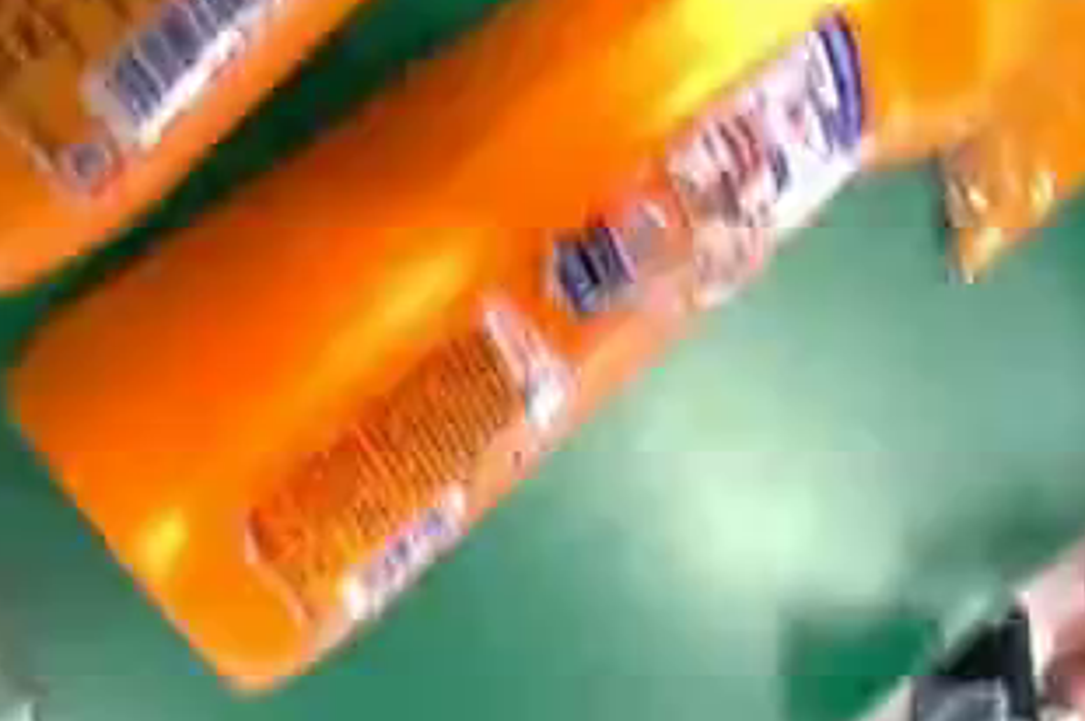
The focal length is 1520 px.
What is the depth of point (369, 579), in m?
0.31
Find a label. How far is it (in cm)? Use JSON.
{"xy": [691, 232], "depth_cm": 30.4}
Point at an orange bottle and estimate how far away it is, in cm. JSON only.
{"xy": [288, 404], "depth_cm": 28.8}
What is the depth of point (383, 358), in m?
0.29
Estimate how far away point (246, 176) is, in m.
0.31
